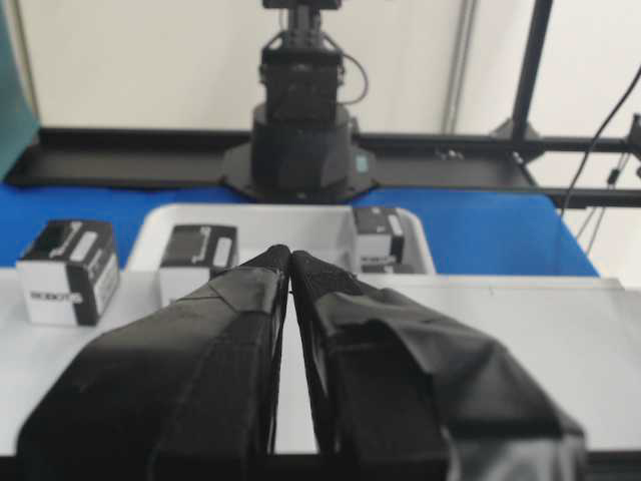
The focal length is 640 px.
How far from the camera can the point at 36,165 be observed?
787 mm

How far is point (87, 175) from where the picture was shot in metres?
0.768

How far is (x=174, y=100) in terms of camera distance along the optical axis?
1.552 meters

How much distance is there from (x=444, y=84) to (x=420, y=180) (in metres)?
0.833

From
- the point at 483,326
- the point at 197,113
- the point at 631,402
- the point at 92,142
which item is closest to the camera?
the point at 631,402

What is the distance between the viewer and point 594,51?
5.030 ft

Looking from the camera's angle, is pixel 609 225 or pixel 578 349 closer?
pixel 578 349

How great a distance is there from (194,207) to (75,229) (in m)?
0.212

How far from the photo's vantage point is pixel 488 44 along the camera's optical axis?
4.929 ft

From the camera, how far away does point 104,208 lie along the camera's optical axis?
709mm

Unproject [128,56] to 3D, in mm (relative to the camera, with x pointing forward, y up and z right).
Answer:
(1493, 423, -423)

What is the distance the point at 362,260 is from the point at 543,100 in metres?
1.192

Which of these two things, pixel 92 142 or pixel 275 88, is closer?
pixel 275 88

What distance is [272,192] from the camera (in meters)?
0.730

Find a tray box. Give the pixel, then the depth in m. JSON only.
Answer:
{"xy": [379, 235], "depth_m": 0.592}

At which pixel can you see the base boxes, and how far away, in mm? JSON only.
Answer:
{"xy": [68, 272], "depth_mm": 414}

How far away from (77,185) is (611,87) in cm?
135.3

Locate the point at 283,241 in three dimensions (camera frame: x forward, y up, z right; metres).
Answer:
(0.652, -0.004, -0.026)

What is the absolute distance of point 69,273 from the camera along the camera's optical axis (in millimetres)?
415
